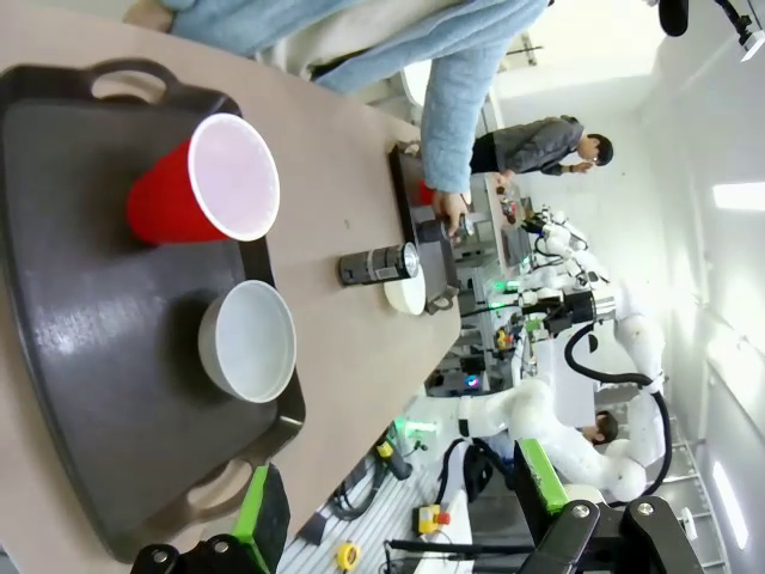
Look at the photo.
<question>If this photo were flipped top-to-bottom, on which side of centre would the bowl at <248, 341> be: left or right? Format: JSON</question>
<answer>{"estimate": "left"}</answer>
<question>To set a sponge in the opposite half of the image from the bowl at <248, 341>, should the robot put it in the left or right half? Format: JSON</question>
<answer>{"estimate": "right"}</answer>
